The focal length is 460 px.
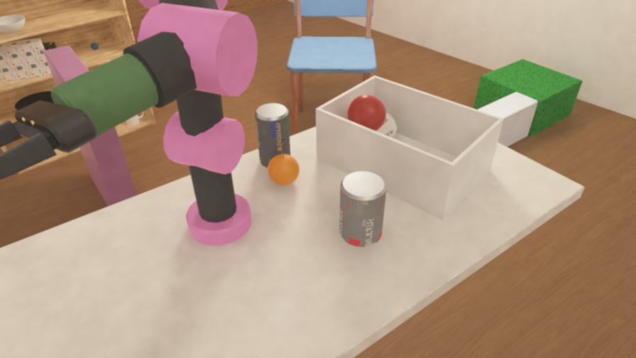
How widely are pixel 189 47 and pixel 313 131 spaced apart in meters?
0.644

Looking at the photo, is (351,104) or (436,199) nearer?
(436,199)

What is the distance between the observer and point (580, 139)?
255.8 centimetres

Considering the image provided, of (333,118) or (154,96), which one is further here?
(333,118)

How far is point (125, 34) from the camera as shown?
2485mm

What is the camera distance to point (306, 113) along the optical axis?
111.14 inches

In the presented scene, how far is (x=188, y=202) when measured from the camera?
34.63 inches

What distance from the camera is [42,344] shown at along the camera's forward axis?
638 mm

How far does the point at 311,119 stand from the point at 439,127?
1822mm

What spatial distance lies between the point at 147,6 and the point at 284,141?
1.296 ft

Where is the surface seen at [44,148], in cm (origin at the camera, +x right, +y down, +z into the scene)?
(-20.5, -2.3, 34.7)

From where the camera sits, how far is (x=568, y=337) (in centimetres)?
157.2

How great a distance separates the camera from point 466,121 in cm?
92.8

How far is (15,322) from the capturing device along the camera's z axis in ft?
2.190

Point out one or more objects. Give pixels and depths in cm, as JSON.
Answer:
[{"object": "can", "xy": [362, 208], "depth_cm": 72.4}]

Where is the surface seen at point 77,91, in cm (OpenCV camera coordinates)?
(-20.8, -7.5, 40.0)

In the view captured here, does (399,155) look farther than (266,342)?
Yes

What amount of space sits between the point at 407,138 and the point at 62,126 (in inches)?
31.54
